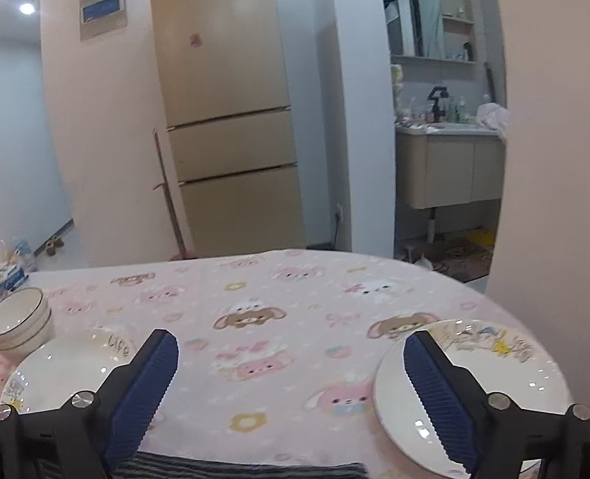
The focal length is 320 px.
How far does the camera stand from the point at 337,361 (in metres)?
0.350

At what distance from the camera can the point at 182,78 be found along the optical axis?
1.150m

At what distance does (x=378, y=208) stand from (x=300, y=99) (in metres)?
0.773

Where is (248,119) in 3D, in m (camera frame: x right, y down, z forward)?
(-0.192, -0.494, 1.260)

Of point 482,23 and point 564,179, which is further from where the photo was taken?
point 482,23

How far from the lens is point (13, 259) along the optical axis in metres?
2.089

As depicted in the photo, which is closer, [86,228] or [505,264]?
[505,264]

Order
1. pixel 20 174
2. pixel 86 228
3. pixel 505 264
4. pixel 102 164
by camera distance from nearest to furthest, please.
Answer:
pixel 505 264 < pixel 102 164 < pixel 86 228 < pixel 20 174

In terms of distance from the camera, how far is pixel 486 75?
5.702 feet

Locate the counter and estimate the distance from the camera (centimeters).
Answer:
(292, 306), 45.7 centimeters

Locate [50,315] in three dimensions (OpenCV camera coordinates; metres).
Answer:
(-0.355, 0.109, 0.362)

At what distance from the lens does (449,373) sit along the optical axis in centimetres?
8.1

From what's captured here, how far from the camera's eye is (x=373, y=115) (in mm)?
1388

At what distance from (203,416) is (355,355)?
0.184 meters

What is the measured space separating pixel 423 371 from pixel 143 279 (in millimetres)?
578

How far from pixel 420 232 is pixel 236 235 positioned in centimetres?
130.9

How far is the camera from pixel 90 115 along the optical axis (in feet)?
5.055

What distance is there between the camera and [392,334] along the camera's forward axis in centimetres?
37.9
